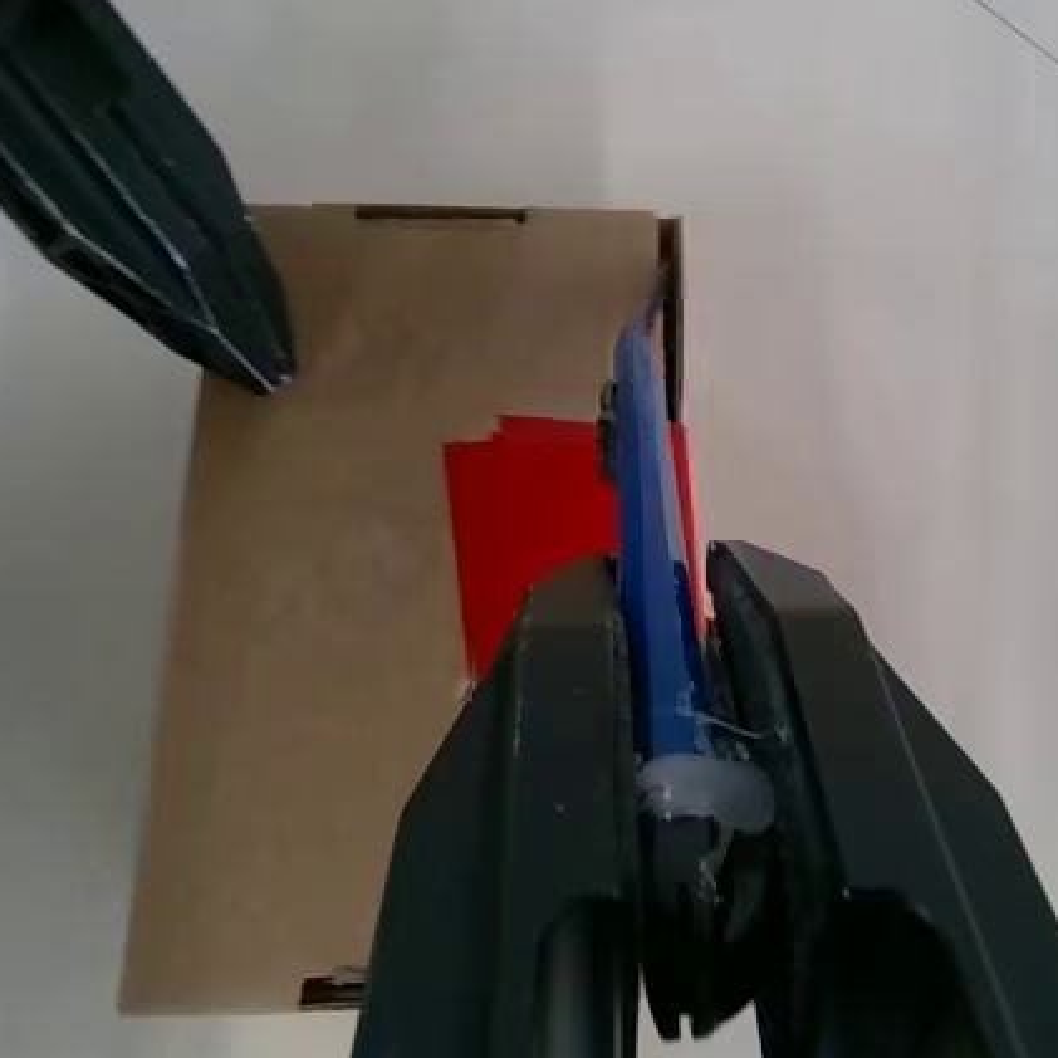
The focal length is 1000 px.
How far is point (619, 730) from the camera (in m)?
0.067
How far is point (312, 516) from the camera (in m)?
0.163
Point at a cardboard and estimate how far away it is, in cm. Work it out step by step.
Pixel: (317, 657)
Opposite edges: (133, 1011), (474, 211)
Span in the image = sqrt((474 - 133)^2 + (1011 - 211)^2) = 870 px
Physical span ≈ 13.9 cm
Depth = focal length * physical span / span in the image = 1000 * 13.9 / 870 = 16.0 cm
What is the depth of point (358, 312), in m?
0.177
